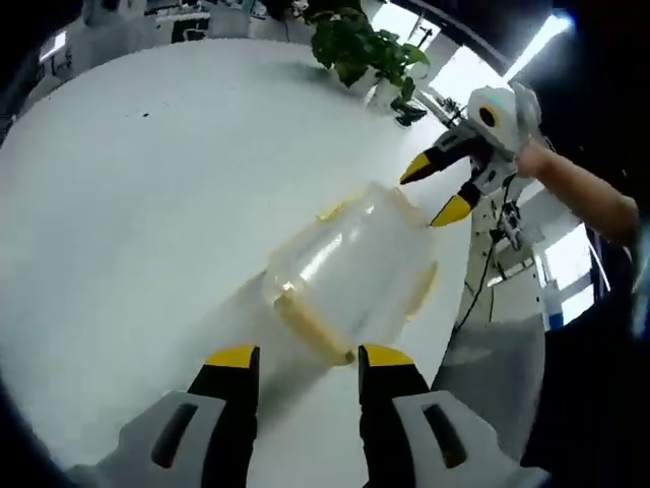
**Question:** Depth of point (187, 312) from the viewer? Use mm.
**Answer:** ~150 millimetres.

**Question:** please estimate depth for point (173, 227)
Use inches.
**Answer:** ~6.8 inches.

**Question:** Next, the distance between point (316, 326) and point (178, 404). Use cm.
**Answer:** ~9.1 centimetres.

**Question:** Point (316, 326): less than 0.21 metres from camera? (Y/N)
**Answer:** Y.

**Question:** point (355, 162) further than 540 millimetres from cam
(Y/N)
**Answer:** N.

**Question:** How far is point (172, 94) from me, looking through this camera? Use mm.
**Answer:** ~248 millimetres.

